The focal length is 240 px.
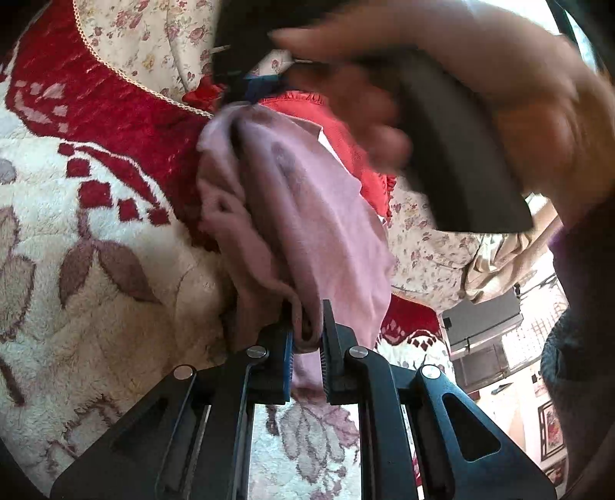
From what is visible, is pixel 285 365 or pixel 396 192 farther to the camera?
pixel 396 192

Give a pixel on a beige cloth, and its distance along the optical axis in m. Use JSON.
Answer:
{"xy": [499, 260], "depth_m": 0.764}

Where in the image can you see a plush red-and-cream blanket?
(89, 277)

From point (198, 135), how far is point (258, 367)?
8.46 inches

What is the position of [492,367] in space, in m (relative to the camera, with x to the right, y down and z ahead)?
(2.147, 1.314, 1.818)

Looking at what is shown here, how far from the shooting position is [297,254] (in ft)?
0.374

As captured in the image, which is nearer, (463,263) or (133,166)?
(133,166)

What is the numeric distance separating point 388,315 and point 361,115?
1.899 ft

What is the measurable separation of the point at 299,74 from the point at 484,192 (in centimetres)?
10.3

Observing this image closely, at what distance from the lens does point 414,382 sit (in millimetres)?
67

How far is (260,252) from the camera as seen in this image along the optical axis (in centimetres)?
12.3

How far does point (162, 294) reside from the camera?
5.49 inches

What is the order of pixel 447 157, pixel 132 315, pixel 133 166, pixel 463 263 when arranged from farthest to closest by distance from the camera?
1. pixel 463 263
2. pixel 133 166
3. pixel 132 315
4. pixel 447 157

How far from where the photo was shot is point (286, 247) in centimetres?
11.6

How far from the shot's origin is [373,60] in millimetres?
72

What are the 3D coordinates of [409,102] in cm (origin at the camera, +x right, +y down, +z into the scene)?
(3.9, -5.6, 6.9)

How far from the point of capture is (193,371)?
2.61 inches

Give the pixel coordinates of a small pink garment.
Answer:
(307, 215)

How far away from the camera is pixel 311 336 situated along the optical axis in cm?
10.5

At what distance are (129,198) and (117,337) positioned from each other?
109 millimetres
